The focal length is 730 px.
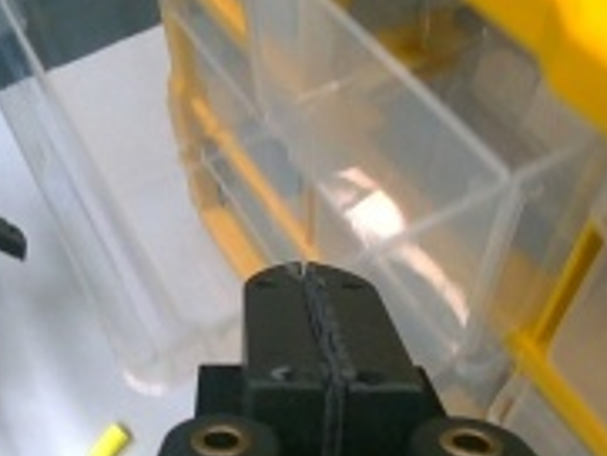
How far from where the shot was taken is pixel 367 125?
0.630ft

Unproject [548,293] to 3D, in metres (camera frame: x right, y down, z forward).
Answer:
(0.060, 0.016, 0.185)

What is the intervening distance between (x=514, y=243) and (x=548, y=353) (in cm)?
5.9

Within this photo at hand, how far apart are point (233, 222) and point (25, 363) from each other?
160mm

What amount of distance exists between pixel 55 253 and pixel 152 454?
166 mm

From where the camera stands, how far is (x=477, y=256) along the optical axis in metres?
0.15

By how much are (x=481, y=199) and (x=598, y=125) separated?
2.3 cm

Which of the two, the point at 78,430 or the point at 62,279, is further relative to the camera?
the point at 62,279

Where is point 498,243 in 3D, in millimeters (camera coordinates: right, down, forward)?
(39, 3, 152)

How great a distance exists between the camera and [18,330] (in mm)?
458

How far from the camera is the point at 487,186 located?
0.15m

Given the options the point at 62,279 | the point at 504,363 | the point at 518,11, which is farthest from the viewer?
the point at 62,279

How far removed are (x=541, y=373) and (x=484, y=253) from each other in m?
0.06

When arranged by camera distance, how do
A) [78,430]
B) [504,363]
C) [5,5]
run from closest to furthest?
1. [5,5]
2. [504,363]
3. [78,430]

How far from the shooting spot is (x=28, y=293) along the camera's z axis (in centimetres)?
47.4

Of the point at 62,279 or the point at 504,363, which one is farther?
the point at 62,279

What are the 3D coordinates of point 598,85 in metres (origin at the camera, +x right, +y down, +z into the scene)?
(0.050, -0.024, 0.131)

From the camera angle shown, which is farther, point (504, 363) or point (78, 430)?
point (78, 430)

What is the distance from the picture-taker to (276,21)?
0.677 feet

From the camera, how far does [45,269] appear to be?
1.591 feet

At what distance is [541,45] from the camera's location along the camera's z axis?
0.14 m

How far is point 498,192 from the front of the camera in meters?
0.14
